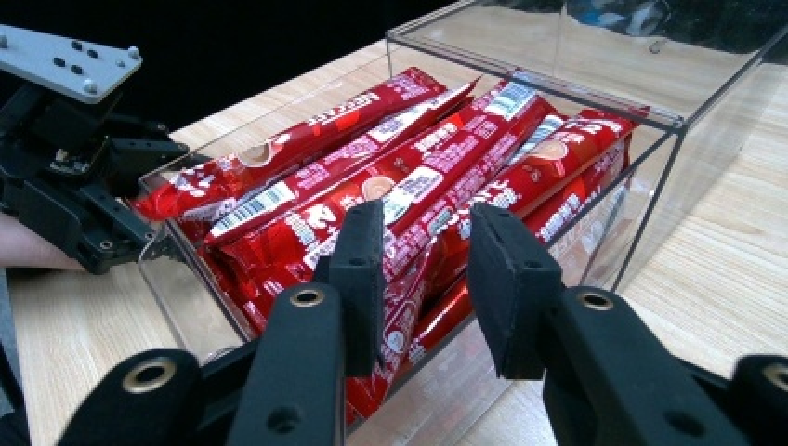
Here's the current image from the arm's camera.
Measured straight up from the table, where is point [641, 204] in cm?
7.3 cm
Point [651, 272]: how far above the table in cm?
0.0 cm
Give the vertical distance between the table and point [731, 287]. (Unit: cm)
0.0 cm
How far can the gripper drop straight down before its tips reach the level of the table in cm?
10.8 cm
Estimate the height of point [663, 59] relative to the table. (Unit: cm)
5.1 cm
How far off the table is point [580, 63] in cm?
3.3 cm
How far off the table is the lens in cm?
19.1 cm
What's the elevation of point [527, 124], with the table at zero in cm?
9.9 cm
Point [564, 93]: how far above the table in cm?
10.7 cm
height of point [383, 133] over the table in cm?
9.7 cm
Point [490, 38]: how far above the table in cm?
8.0 cm
